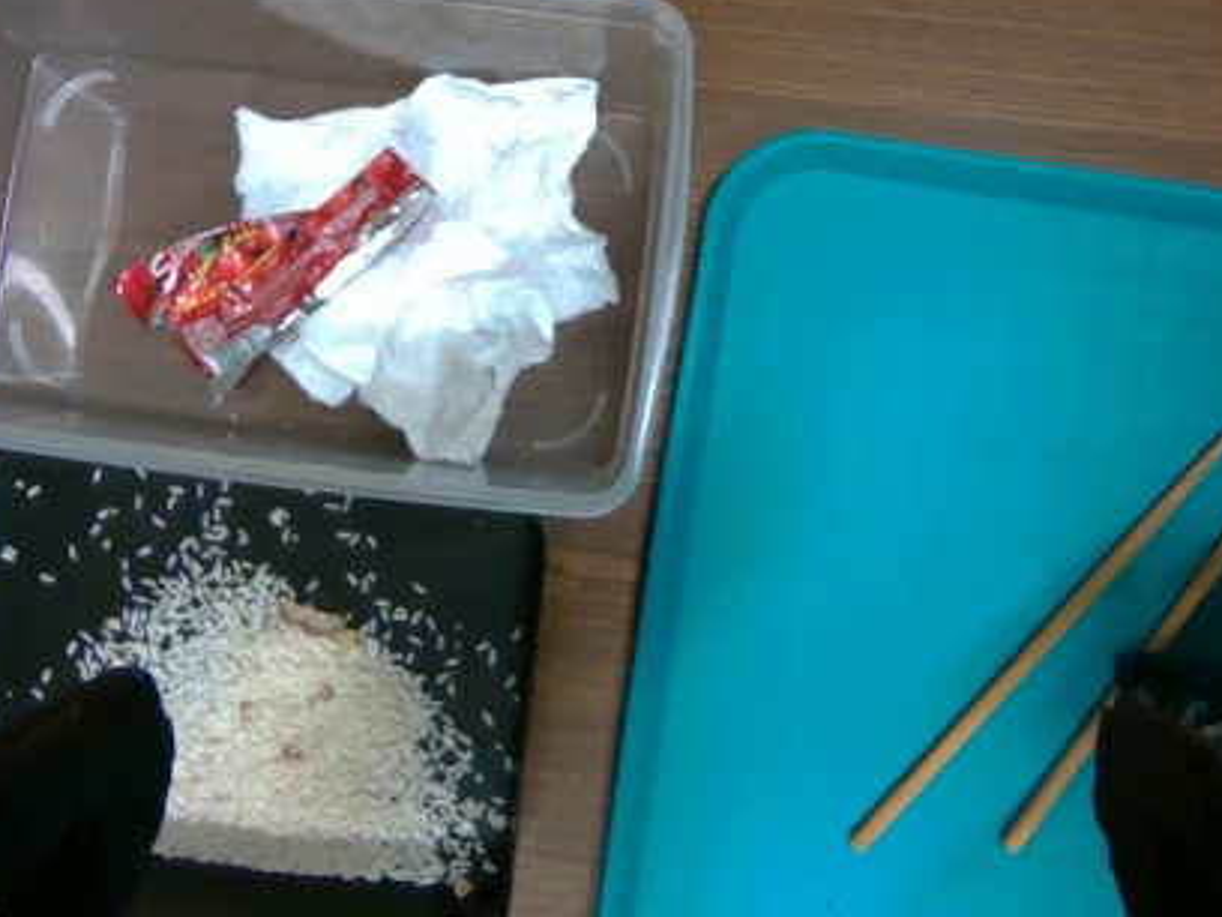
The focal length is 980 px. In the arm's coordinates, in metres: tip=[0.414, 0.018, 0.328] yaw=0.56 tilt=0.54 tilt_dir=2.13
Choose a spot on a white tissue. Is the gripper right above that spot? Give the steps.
White tissue: at (432, 331)
Going straight down, the gripper lands at: (634, 520)
Offset right in the picture ≈ -0.086 m
Offset up in the picture ≈ 0.080 m
Picture right, in the arm's axes = (cos(yaw), sin(yaw)) = (cos(0.56), sin(0.56)) = (0.847, 0.531)
Picture up, in the arm's axes = (-sin(yaw), cos(yaw)) = (-0.531, 0.847)
Move = offset right × picture right + offset up × picture up = -0.086 × (0.847, 0.531) + 0.080 × (-0.531, 0.847) = (-0.115, 0.022) m
Goal = tip + move = (0.414, 0.018) + (-0.115, 0.022) = (0.299, 0.040) m
Length of the move = √((-0.115)² + 0.022²) = 0.117 m
Lined up (within 0.02 m)? 0.117 ≥ 0.02, so no
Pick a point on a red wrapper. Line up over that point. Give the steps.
Red wrapper: at (247, 277)
Going straight down, the gripper lands at: (634, 520)
Offset right in the picture ≈ -0.162 m
Offset up in the picture ≈ 0.100 m
Picture right, in the arm's axes = (cos(yaw), sin(yaw)) = (cos(0.56), sin(0.56)) = (0.847, 0.531)
Picture up, in the arm's axes = (-sin(yaw), cos(yaw)) = (-0.531, 0.847)
Move = offset right × picture right + offset up × picture up = -0.162 × (0.847, 0.531) + 0.100 × (-0.531, 0.847) = (-0.190, -0.001) m
Goal = tip + move = (0.414, 0.018) + (-0.190, -0.001) = (0.224, 0.017) m
Length of the move = √((-0.190)² + (-0.001)²) = 0.190 m
Already lined up (within 0.02 m)? 0.190 ≥ 0.02, so no
